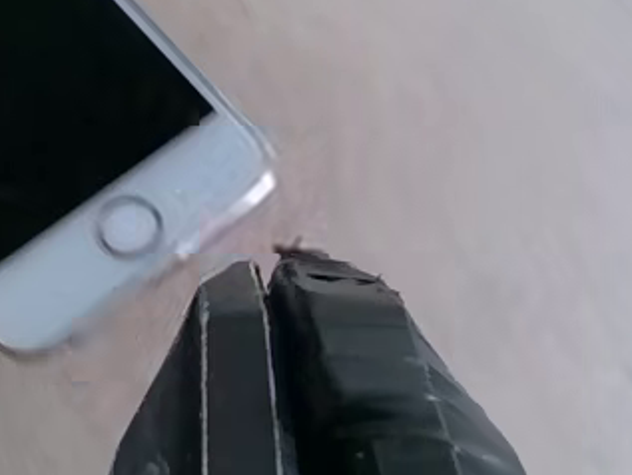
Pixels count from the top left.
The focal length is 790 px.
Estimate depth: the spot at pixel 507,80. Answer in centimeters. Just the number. 18.8
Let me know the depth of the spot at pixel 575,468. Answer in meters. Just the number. 0.156
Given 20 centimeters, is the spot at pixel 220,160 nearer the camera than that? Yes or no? yes
